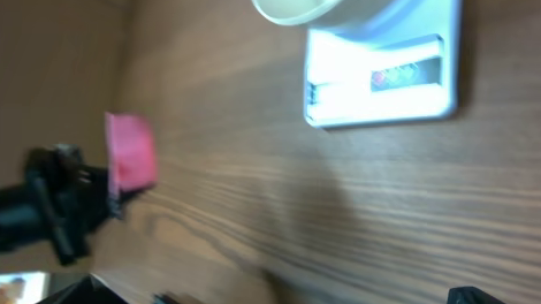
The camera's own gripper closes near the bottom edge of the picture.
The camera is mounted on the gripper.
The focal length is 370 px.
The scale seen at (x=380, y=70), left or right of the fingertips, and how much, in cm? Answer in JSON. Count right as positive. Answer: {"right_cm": 9.0}
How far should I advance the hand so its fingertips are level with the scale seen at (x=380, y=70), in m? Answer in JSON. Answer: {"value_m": 0.263}
